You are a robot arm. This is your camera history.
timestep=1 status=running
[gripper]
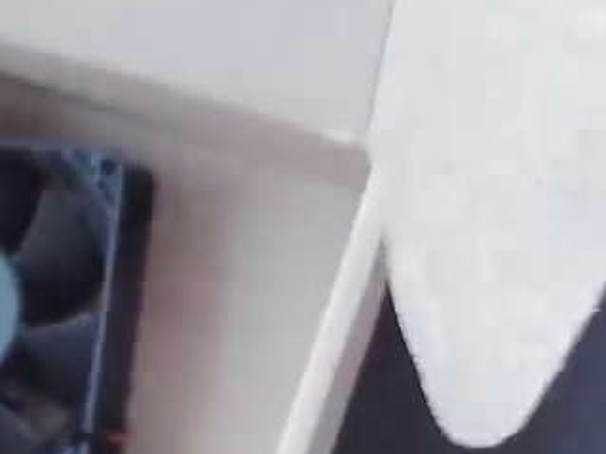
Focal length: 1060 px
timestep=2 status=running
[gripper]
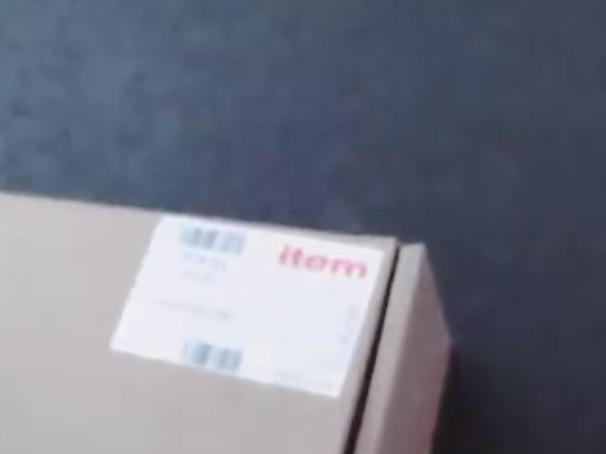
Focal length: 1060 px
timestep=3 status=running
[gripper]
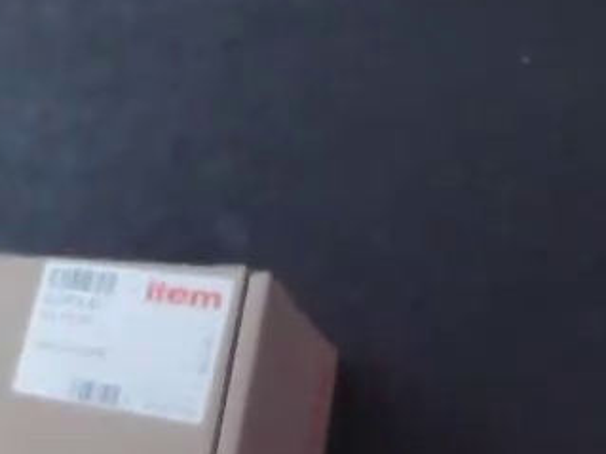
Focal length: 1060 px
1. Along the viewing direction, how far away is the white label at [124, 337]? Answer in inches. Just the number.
12.5
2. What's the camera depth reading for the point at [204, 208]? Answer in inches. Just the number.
17.3
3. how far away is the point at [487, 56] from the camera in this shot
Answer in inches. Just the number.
17.0
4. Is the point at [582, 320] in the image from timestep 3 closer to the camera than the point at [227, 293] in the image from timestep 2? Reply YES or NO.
NO
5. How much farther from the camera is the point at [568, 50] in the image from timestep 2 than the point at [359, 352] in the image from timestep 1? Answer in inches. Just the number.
7.5
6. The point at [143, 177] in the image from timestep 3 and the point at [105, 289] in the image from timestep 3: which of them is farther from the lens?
point at [143, 177] in the image from timestep 3
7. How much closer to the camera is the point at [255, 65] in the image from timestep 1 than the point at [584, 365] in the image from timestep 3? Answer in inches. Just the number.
6.4
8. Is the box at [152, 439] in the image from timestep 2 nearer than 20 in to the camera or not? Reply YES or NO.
YES
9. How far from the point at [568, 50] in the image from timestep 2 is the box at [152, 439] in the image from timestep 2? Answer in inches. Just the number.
9.5
